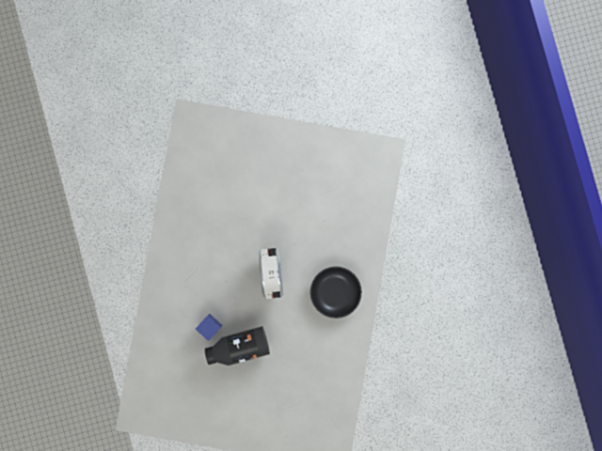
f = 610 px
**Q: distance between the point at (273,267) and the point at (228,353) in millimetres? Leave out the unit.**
169

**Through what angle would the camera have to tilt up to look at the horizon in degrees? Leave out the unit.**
88

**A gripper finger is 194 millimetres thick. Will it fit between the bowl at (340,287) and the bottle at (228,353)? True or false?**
False.

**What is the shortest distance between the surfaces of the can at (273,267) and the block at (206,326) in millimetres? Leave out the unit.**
92

